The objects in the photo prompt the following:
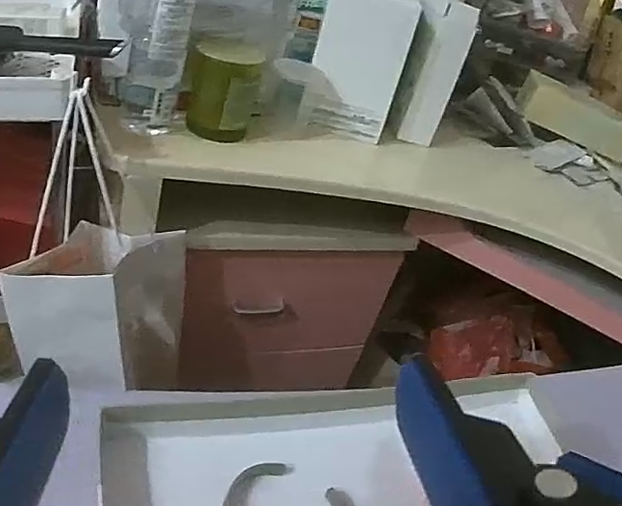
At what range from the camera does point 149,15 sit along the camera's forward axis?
524 mm

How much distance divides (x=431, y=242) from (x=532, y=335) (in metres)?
0.38

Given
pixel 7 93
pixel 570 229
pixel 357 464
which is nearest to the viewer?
pixel 357 464

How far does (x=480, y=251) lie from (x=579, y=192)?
8.49 inches

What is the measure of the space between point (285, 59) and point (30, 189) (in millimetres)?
325

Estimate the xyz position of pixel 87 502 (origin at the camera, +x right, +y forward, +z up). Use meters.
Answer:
(-0.110, 0.267, -0.129)

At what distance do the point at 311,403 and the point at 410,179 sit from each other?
0.41 m

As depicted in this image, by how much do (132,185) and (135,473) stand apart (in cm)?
33.5

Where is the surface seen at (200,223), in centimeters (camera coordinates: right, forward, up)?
(-12.3, 65.2, 3.3)

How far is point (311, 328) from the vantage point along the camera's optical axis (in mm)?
813

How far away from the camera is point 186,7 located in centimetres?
52.4

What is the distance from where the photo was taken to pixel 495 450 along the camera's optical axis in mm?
92

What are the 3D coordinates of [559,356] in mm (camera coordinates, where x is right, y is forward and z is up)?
(454, 1000, -189)

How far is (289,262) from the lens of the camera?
28.34 inches

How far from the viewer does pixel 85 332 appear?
1.765ft

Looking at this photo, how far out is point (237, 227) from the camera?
2.203ft

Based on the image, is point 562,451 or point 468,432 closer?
point 468,432

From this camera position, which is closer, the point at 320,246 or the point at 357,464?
the point at 357,464

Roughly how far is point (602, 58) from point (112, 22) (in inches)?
35.36

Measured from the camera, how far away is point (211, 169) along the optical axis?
22.80 inches

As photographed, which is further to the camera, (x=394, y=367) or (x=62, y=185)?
(x=394, y=367)

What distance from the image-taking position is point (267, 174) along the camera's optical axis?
60.5cm

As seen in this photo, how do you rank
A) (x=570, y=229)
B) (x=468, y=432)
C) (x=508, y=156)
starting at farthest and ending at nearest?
(x=508, y=156) → (x=570, y=229) → (x=468, y=432)
